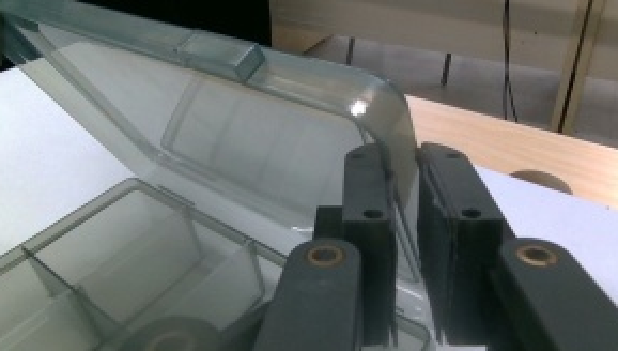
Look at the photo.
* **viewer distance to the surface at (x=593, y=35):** 47 inches
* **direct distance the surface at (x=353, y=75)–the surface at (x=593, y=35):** 55 inches
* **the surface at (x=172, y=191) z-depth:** 11 inches
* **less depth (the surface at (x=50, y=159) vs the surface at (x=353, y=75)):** The surface at (x=353, y=75)
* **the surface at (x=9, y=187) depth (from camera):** 14 inches
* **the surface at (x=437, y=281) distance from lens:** 3 inches
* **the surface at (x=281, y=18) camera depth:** 69 inches
